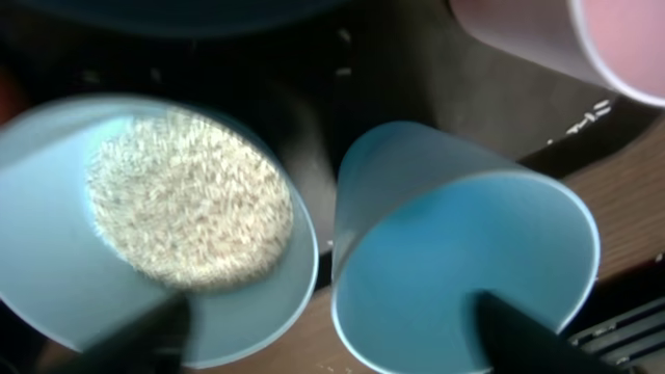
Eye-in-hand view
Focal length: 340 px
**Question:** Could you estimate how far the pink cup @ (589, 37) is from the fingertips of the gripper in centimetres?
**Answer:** The separation between the fingertips and the pink cup @ (589, 37) measures 8.7 cm.

